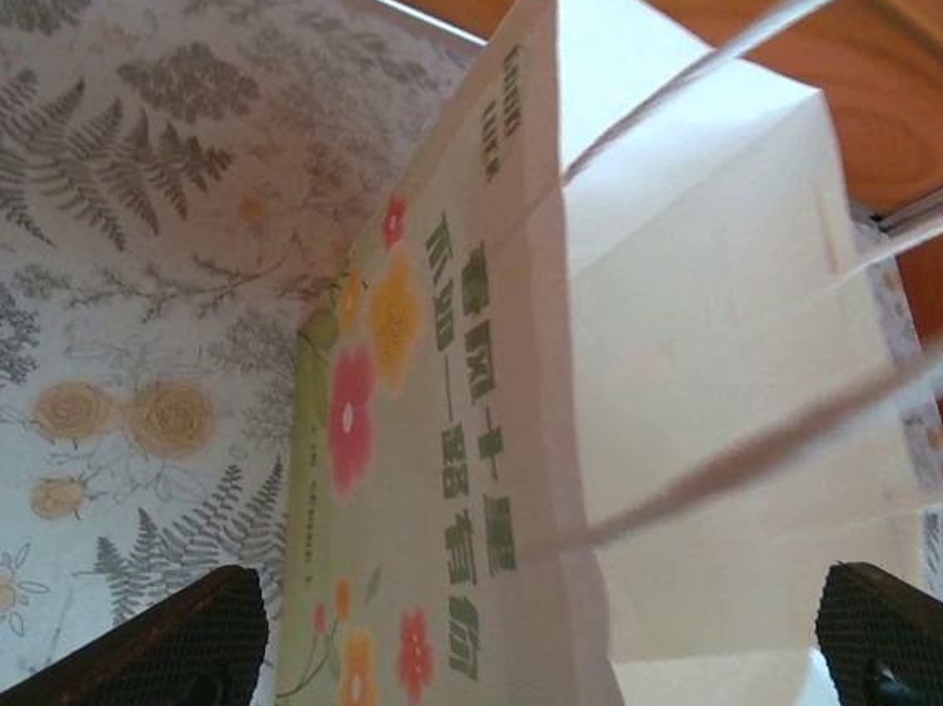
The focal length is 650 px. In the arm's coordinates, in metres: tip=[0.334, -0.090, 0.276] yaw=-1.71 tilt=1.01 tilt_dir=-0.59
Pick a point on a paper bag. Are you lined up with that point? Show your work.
Paper bag: at (532, 345)
Where the gripper would land if lowered vertically: (214, 634)
Gap right in the image ≈ 0.016 m
Gap up in the image ≈ 0.056 m
Image right, in the arm's axes = (cos(yaw), sin(yaw)) = (cos(-1.71), sin(-1.71)) = (-0.139, -0.990)
Image up, in the arm's axes = (-sin(yaw), cos(yaw)) = (0.990, -0.139)
Move = gap right × image right + gap up × image up = 0.016 × (-0.139, -0.990) + 0.056 × (0.990, -0.139) = (0.053, -0.024) m
New position = tip + move = (0.334, -0.090) + (0.053, -0.024) = (0.387, -0.114) m
Length of the move = √(0.053² + (-0.024)²) = 0.058 m
Lined up (within 0.02 m)? 0.058 ≥ 0.02, so no
